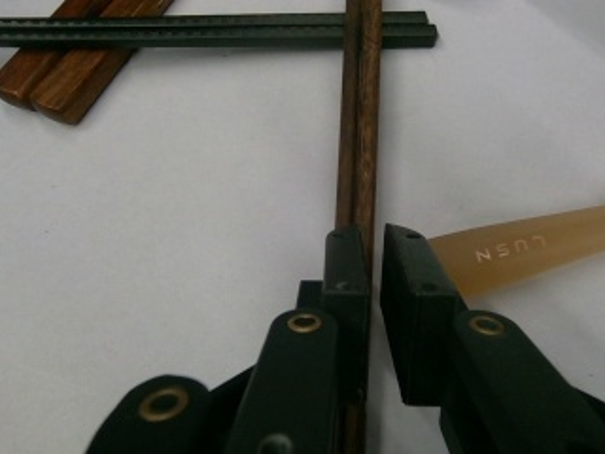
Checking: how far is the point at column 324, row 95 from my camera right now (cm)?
About 14.4 cm

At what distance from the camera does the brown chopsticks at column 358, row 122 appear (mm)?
About 117 mm

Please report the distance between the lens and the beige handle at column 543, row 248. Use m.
About 0.103 m

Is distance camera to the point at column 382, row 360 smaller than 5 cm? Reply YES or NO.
NO

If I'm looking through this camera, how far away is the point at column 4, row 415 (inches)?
About 4.7 in

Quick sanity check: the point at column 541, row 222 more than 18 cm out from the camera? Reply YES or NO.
NO

